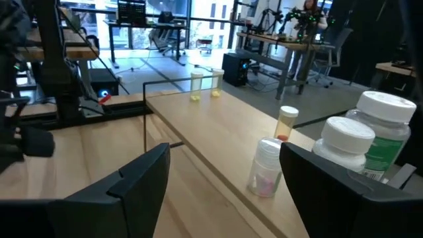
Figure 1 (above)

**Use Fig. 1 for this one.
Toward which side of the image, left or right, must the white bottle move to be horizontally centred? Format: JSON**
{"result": "left"}

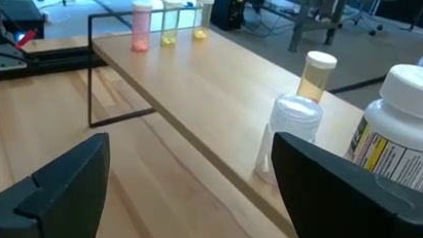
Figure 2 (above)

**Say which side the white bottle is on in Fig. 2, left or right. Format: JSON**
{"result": "right"}

